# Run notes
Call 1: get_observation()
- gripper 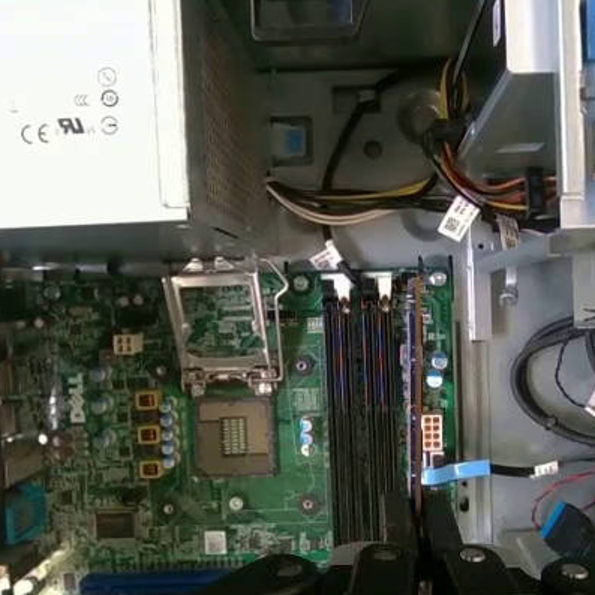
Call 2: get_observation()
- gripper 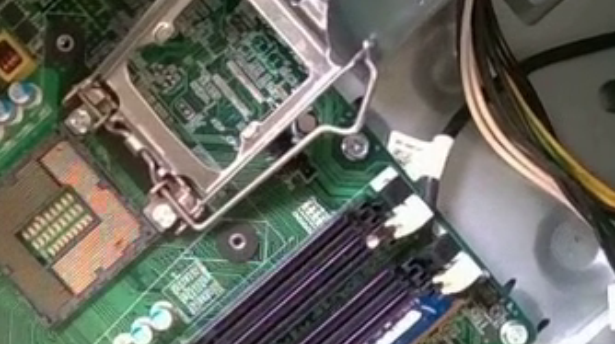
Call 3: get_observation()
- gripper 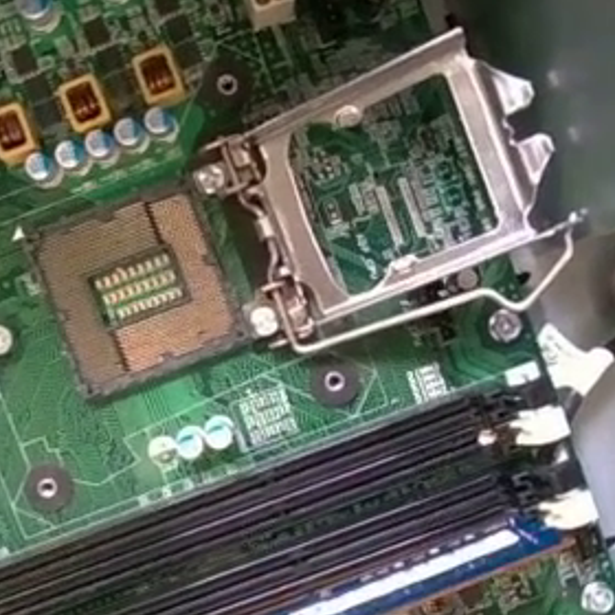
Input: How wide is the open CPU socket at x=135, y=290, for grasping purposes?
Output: 0.040 metres
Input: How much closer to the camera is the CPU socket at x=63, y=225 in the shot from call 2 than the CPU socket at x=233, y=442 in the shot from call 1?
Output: 0.104 metres
